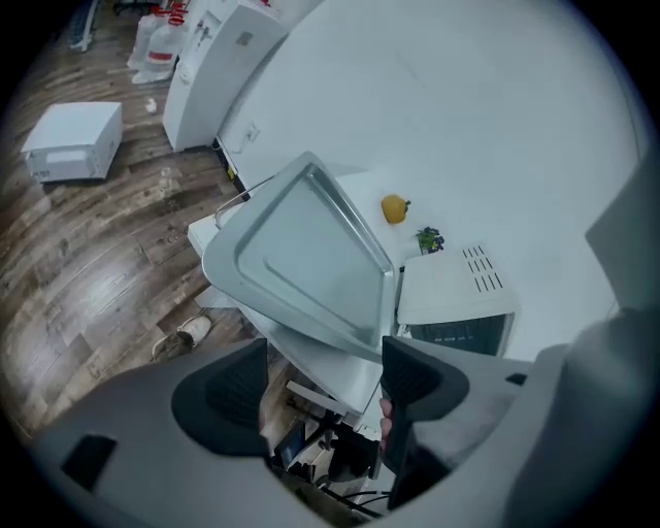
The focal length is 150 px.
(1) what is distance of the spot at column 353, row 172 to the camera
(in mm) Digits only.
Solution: 555
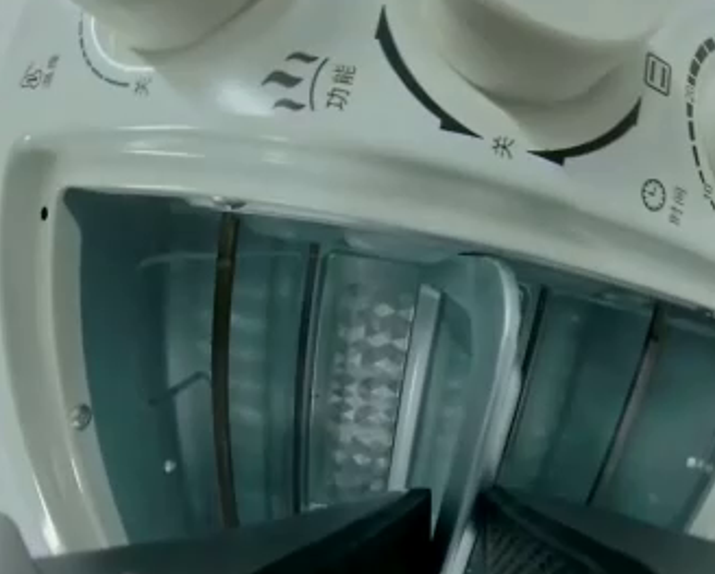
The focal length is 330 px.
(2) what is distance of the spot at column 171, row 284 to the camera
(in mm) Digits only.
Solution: 115
